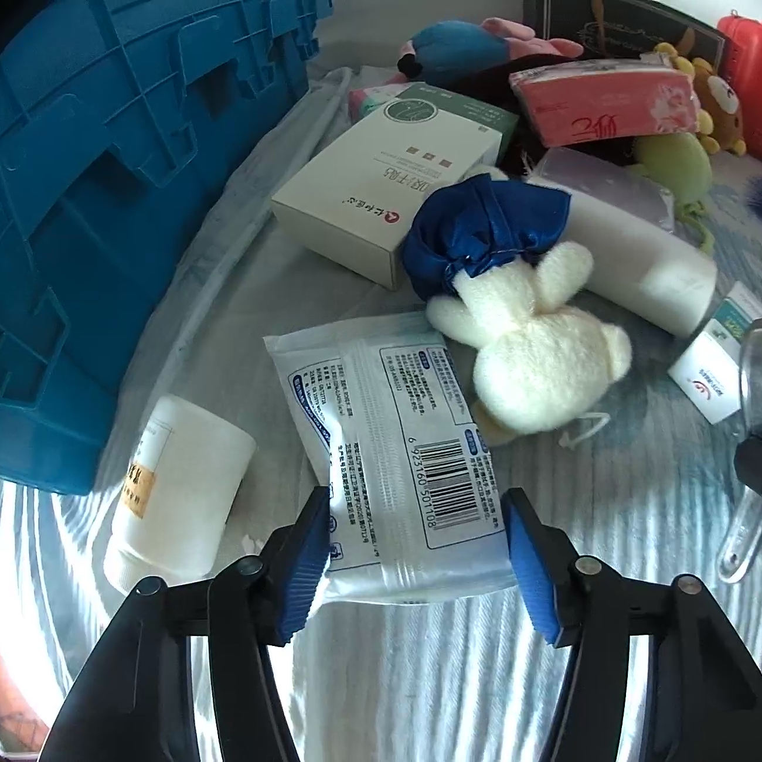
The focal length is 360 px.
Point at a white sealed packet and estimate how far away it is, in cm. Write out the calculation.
Location: (395, 463)
Opposite edges: (317, 479), (484, 441)
Apparent span = sqrt((484 - 317)^2 + (479 - 441)^2) = 171 px
Actual span ≈ 5.6 cm
Depth = focal length * actual span / apparent span = 360 * 5.6 / 171 = 11.8 cm
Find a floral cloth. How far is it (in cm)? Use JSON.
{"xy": [632, 528], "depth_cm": 11.8}
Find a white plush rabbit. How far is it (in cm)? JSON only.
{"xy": [538, 358], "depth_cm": 10.9}
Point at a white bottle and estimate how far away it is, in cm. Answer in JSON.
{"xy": [178, 487], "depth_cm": 10.5}
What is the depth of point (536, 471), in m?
0.132
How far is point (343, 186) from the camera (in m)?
0.149
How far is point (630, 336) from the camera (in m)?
0.151
